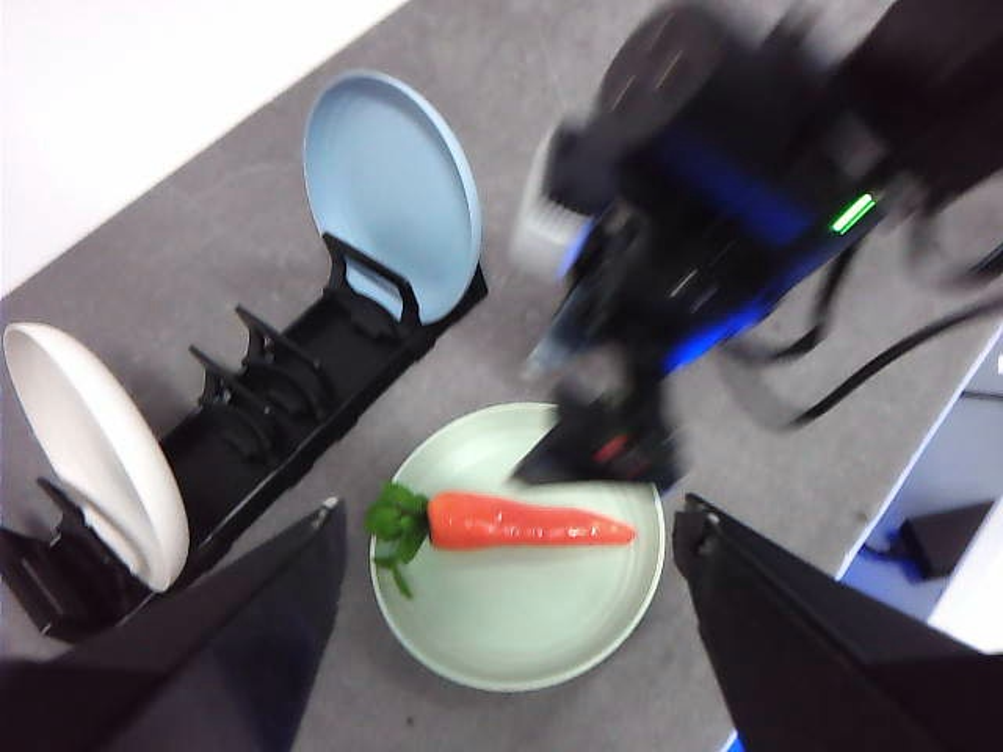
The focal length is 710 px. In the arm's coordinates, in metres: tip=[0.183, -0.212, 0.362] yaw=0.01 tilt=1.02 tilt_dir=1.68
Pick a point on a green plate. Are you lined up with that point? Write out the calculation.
Green plate: pixel (499, 619)
Where the gripper would land if it went straight down: below the image
Gap right in the image ≈ -0.069 m
Gap up in the image ≈ 0.099 m
Image right, in the arm's axes = (cos(yaw), sin(yaw)) = (cos(0.01), sin(0.01)) = (1.000, 0.010)
Image up, in the arm's axes = (-sin(yaw), cos(yaw)) = (-0.010, 1.000)
Move = gap right · image right + gap up · image up = -0.069 · (1.000, 0.010) + 0.099 · (-0.010, 1.000) = (-0.070, 0.098) m
Target = tip + move = (0.183, -0.212) + (-0.070, 0.098) = (0.113, -0.114) m
Distance to move = √((-0.070)² + 0.098²) = 0.120 m
Lined up (within 0.02 m)? 0.120 ≥ 0.02, so no
